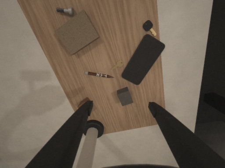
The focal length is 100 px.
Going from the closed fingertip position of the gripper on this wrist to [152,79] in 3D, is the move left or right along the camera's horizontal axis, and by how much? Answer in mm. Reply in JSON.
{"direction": "right", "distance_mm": 130}

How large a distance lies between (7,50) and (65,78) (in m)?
0.190

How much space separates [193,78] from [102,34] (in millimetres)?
333

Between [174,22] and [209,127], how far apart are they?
1781 millimetres

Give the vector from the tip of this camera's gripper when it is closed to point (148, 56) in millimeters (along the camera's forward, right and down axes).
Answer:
(178, 100, -108)

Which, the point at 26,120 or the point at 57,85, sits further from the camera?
the point at 26,120

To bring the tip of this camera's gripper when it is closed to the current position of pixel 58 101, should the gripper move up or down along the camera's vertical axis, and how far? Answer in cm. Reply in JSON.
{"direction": "down", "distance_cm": 4.5}

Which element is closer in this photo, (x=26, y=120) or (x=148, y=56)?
(x=148, y=56)

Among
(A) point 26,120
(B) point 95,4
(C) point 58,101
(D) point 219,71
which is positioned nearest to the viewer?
(B) point 95,4

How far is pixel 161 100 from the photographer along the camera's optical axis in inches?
14.24

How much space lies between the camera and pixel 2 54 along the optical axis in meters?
0.309

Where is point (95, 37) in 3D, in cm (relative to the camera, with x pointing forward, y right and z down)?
(26.2, -4.6, -12.7)

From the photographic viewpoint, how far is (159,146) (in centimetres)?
46.1

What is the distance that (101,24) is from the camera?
0.271 meters

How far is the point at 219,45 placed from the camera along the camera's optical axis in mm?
1027

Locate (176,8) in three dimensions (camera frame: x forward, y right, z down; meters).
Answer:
(0.256, 0.170, -0.201)

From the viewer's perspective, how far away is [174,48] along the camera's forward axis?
0.293 meters

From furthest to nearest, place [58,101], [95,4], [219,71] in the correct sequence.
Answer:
1. [219,71]
2. [58,101]
3. [95,4]

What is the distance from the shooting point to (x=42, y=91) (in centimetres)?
35.8

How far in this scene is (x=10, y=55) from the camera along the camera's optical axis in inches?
12.21

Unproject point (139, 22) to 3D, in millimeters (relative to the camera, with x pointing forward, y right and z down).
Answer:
(268, 76, -173)

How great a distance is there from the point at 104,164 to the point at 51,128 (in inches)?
13.63

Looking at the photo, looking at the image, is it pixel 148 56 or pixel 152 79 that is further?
pixel 152 79

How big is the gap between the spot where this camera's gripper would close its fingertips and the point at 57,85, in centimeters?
31.2

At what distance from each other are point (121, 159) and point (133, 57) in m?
0.522

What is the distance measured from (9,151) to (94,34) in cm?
72.1

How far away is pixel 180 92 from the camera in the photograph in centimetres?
35.0
